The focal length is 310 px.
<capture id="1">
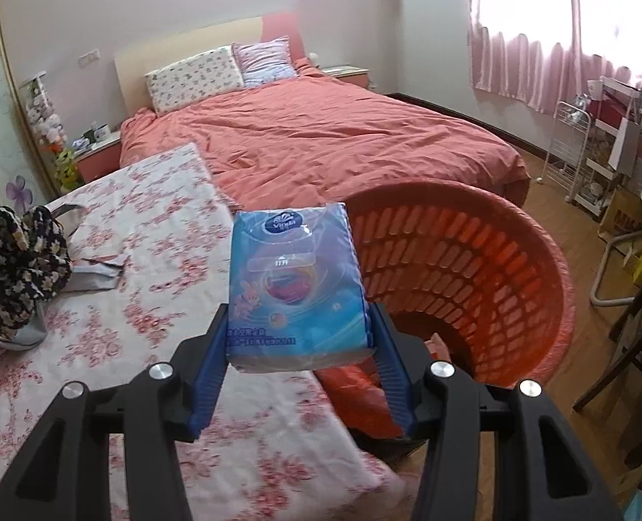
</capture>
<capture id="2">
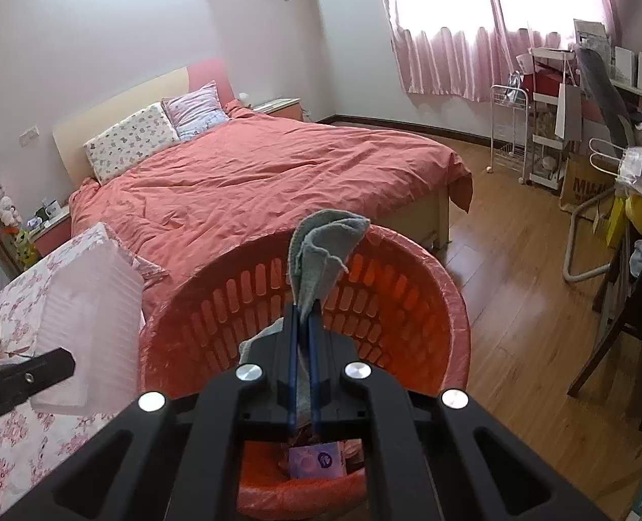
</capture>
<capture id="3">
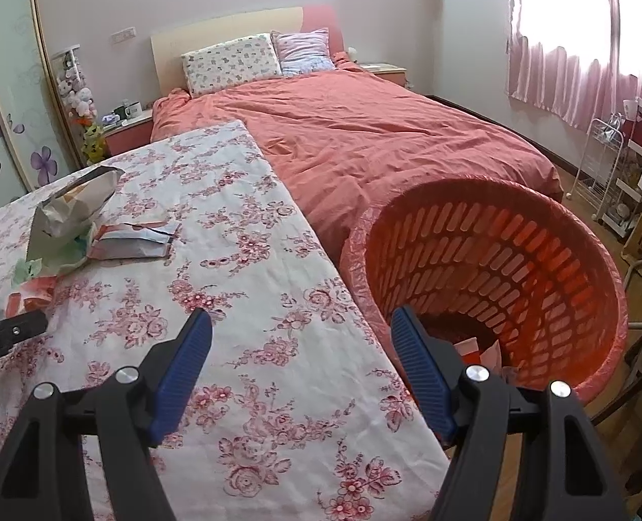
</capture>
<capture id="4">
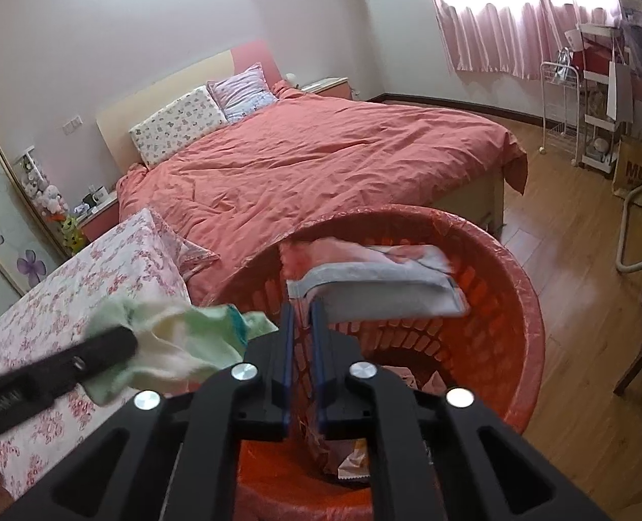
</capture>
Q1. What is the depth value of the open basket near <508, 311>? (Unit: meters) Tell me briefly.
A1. Roughly 0.20m from the viewpoint.

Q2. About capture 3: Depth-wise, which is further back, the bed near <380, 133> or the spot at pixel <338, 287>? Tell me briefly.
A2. The bed near <380, 133> sits farther back.

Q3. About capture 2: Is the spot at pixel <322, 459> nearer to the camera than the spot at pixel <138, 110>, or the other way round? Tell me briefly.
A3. The spot at pixel <322, 459> is nearer.

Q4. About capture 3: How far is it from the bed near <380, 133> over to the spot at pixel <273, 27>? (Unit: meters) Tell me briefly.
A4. It's about 1.63m.

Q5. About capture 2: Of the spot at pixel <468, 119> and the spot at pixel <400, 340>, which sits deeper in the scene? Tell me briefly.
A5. It would be the spot at pixel <468, 119>.

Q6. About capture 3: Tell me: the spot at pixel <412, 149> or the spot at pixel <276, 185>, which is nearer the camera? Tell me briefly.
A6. The spot at pixel <276, 185> is closer to the camera.

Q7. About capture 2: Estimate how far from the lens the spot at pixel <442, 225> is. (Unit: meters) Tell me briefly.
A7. Roughly 1.28m from the viewpoint.

